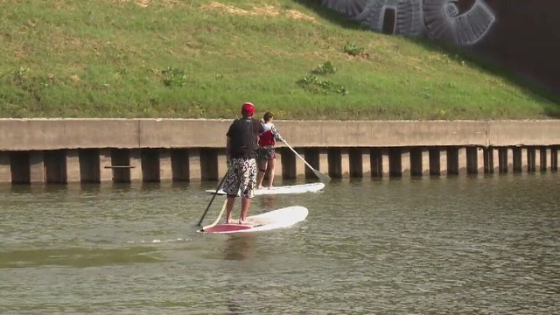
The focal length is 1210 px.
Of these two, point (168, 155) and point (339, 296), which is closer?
point (339, 296)

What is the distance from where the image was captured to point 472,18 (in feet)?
143

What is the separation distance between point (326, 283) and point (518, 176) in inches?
722

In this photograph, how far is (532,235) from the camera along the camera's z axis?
18.3 m

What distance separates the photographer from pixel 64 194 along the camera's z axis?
24.2m

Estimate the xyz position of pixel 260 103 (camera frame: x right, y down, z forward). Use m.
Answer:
(-0.52, -1.43, 32.12)

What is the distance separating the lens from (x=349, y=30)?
142 ft

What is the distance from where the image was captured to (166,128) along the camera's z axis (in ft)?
90.9

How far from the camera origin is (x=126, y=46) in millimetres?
35188

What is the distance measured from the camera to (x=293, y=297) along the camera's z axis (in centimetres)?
1301

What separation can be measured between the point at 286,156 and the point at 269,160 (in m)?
4.17

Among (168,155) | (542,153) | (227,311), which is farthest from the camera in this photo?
(542,153)

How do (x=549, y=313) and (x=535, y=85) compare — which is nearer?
(x=549, y=313)

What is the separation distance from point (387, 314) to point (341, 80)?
2351cm

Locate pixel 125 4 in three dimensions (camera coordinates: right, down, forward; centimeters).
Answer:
(-509, -503, 3978)

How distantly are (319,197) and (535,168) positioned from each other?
441 inches

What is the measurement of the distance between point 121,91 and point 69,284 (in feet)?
59.0

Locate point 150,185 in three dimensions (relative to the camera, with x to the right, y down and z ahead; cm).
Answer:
(-286, 63, 2678)

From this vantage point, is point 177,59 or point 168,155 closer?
point 168,155

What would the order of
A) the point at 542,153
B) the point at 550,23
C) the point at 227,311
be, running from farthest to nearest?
the point at 550,23
the point at 542,153
the point at 227,311

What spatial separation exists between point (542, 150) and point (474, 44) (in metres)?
10.4

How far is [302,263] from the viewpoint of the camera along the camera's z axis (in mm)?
15211

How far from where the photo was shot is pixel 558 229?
19141 mm
